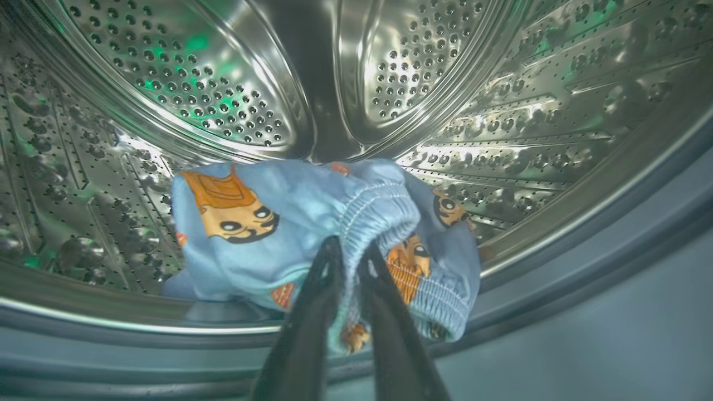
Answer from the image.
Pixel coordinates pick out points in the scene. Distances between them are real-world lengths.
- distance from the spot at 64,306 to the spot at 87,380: 3.3 centimeters
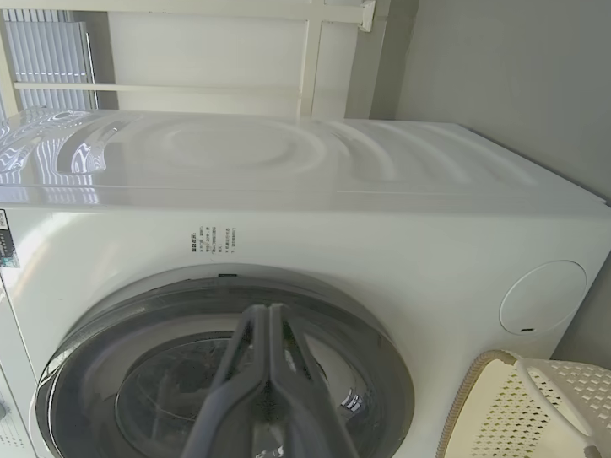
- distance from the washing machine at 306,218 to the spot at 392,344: 17.4 centimeters
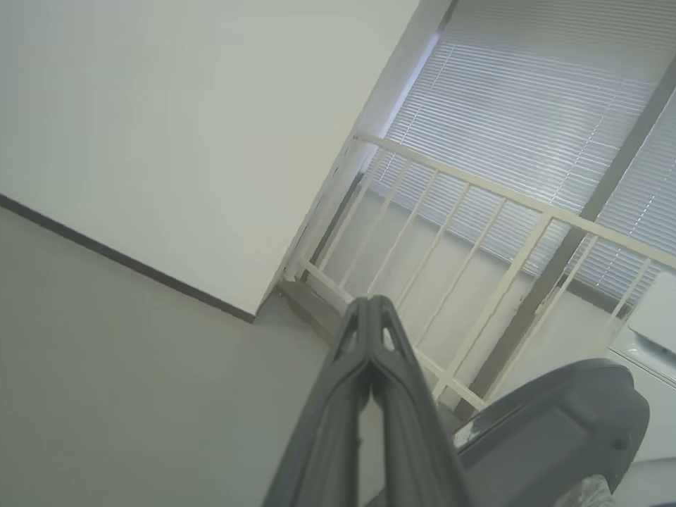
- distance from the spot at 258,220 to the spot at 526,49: 128.5 centimeters
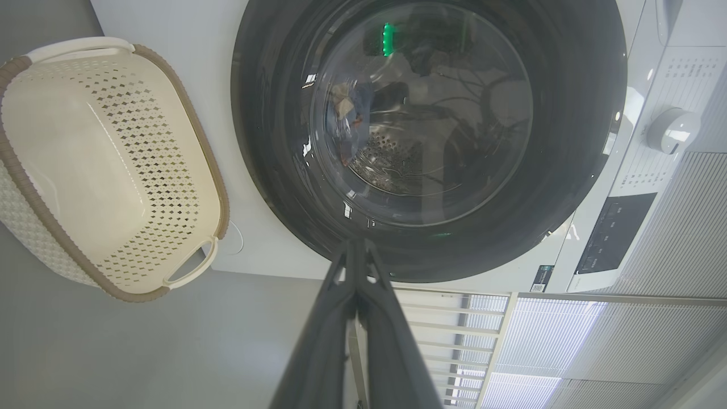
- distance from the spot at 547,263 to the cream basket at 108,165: 69.5 centimeters
